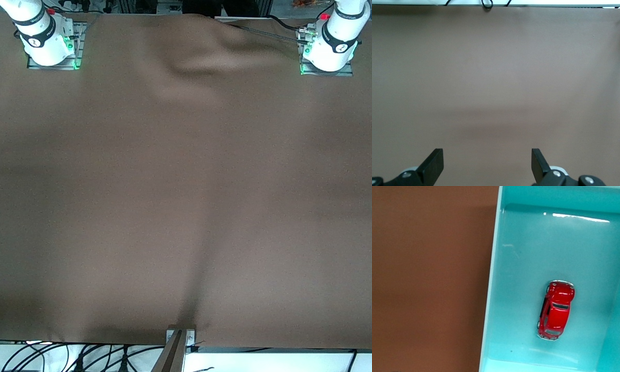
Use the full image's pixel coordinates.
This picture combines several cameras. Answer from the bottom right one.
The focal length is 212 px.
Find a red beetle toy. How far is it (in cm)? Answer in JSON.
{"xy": [556, 309], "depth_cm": 36.2}
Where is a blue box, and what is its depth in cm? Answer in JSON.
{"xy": [489, 305], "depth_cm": 31.8}
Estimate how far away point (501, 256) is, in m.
0.384
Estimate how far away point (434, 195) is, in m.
0.369
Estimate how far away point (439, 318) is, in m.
0.423
